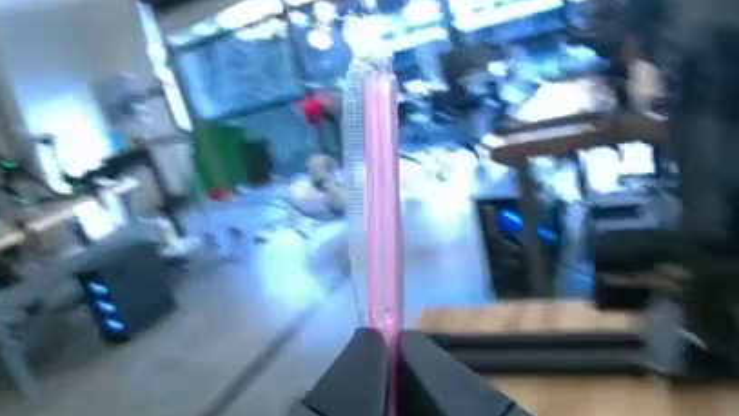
(1) the depth at the surface at column 703, row 404 in cm? Answer in a sentence.
Solution: The surface at column 703, row 404 appears at a camera distance of 59 centimetres.
(2) the depth at the surface at column 376, row 351 in cm? Answer in a sentence.
Solution: The surface at column 376, row 351 appears at a camera distance of 9 centimetres.
(3) the depth at the surface at column 88, row 137 in cm? Answer in a sentence.
Solution: The surface at column 88, row 137 appears at a camera distance of 421 centimetres.
(4) the depth at the surface at column 327, row 115 in cm? Answer in a sentence.
Solution: The surface at column 327, row 115 appears at a camera distance of 461 centimetres.
(5) the depth at the surface at column 89, row 262 in cm? Answer in a sentence.
Solution: The surface at column 89, row 262 appears at a camera distance of 340 centimetres.
(6) the depth at the surface at column 594, row 342 in cm? Answer in a sentence.
Solution: The surface at column 594, row 342 appears at a camera distance of 72 centimetres.
(7) What distance separates the surface at column 240, row 19 from the camera in cm? Answer in a sentence.
Solution: The distance from the camera to the surface at column 240, row 19 is 489 centimetres.
(8) Estimate the real-world distance between the surface at column 88, row 137 and the surface at column 594, row 342. Use cm. Answer in a sentence.
Solution: The distance of the surface at column 88, row 137 from the surface at column 594, row 342 is about 425 centimetres.
